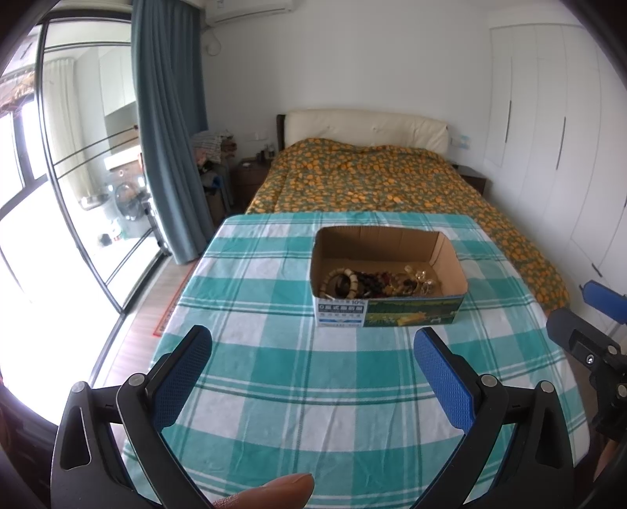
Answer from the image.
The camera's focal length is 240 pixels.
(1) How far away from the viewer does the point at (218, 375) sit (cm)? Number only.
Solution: 35.6
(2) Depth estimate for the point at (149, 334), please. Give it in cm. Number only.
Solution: 127.3
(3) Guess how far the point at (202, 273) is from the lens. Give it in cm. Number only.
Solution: 56.3
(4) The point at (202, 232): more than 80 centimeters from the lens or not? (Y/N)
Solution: Y.
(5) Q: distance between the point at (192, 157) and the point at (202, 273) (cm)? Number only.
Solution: 151.6
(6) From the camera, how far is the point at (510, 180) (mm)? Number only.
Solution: 1783
